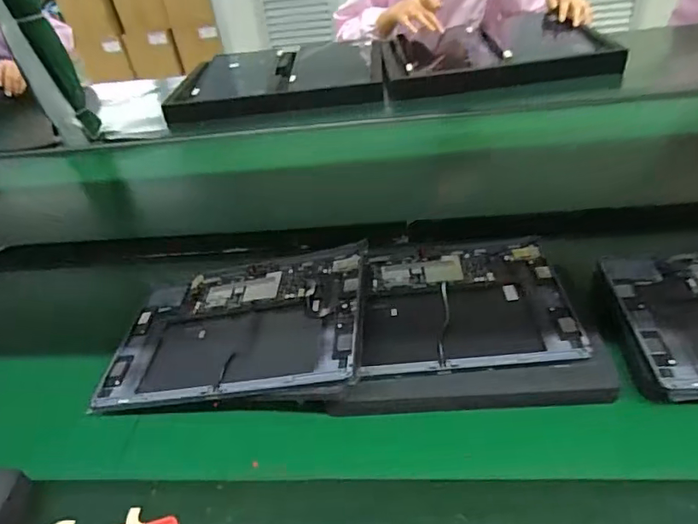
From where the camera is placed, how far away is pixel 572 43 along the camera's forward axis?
3.298 ft

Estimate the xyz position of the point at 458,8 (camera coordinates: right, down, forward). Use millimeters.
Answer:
(269, -622, 1237)

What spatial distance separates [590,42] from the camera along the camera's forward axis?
0.984 meters

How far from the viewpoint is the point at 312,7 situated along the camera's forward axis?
224.7 centimetres

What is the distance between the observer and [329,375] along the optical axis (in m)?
0.414

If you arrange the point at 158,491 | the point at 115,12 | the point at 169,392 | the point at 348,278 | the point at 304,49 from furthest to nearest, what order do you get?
the point at 115,12
the point at 304,49
the point at 348,278
the point at 169,392
the point at 158,491

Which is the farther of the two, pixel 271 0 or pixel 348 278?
pixel 271 0

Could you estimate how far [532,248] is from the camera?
0.537 m

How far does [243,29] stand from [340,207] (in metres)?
1.475

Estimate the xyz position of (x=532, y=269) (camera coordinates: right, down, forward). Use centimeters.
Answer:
(18.9, 0.7, 52.2)

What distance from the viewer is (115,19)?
2339 millimetres

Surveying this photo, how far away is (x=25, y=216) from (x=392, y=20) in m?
1.088

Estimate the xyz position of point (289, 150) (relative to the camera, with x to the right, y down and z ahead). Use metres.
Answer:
(-0.142, -0.267, 1.213)

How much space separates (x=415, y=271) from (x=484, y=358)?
129 mm

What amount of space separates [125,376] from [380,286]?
10.42 inches

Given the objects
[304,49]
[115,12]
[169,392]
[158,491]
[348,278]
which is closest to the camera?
[158,491]

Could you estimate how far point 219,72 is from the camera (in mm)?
1091

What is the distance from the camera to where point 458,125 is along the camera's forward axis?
136.4 cm

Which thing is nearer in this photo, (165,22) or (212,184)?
(212,184)

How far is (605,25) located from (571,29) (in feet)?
5.558

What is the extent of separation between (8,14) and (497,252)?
79.5 centimetres

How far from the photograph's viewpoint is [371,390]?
17.20 inches

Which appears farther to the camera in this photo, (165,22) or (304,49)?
(165,22)
